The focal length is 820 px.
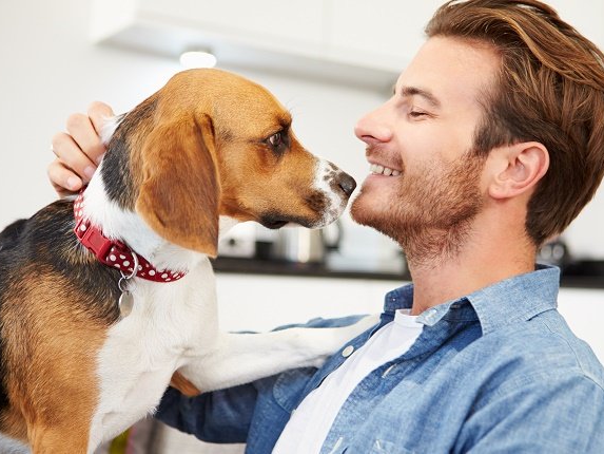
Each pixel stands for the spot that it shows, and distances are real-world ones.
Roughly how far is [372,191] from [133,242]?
50 centimetres

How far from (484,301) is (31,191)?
2.93 meters

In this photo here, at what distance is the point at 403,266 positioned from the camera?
14.7 ft

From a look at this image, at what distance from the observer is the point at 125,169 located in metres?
1.57

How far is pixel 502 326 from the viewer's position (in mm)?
1415

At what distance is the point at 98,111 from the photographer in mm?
1817

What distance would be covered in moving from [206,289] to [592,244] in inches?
142

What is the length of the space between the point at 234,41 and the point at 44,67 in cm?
90

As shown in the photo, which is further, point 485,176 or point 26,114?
point 26,114

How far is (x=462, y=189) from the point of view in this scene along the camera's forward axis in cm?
167

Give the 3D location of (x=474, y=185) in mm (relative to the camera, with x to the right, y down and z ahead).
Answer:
(354, -85, 1673)

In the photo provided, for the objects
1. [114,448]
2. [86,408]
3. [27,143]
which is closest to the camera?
[86,408]

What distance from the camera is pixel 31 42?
389cm

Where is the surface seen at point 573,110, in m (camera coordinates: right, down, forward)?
(0.54, -0.23, 1.62)

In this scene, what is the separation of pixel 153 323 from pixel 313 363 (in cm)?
43

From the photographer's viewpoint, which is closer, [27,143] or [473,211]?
[473,211]

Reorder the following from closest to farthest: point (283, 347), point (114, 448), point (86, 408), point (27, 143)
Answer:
point (86, 408)
point (283, 347)
point (114, 448)
point (27, 143)

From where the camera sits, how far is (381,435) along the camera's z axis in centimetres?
132

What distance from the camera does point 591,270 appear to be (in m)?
4.69

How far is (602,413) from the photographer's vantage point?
1.17 m

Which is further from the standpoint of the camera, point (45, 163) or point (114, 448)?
point (45, 163)

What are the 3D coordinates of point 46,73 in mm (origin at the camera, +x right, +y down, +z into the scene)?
(-1202, -724, 3937)

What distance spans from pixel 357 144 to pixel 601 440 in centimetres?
380
